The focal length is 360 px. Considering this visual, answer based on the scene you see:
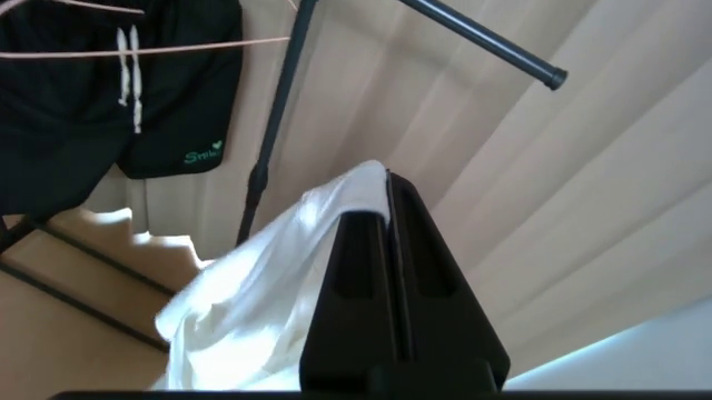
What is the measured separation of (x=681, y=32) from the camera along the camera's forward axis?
50.6cm

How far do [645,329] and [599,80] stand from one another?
632mm

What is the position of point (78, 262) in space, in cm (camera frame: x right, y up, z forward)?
(-89.4, -21.1, 116.7)

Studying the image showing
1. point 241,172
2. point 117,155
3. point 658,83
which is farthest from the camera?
point 241,172

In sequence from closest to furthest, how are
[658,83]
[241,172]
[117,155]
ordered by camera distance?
[658,83] → [117,155] → [241,172]

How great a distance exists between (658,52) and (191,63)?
2.436 feet

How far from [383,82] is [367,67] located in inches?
1.69

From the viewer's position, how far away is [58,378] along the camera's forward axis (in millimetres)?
976

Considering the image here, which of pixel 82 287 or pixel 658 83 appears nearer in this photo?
pixel 658 83

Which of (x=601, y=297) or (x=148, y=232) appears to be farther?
(x=148, y=232)

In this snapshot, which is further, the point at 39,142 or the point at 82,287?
the point at 82,287

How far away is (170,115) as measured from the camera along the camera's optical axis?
2.314ft

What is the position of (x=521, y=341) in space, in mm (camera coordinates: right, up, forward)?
(497, -426, 1067)

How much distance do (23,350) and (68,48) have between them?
3.031 ft

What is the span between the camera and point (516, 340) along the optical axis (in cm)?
107.6

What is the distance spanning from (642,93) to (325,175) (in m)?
0.653

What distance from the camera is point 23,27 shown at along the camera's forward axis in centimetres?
48.9

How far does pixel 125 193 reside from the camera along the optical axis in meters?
1.175

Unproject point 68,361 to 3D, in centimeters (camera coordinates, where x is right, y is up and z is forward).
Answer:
(-80.0, -46.0, 100.6)

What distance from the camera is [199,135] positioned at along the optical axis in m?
0.786

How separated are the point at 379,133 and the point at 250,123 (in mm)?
332

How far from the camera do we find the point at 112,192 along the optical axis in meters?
1.154

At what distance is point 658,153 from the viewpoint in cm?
61.0
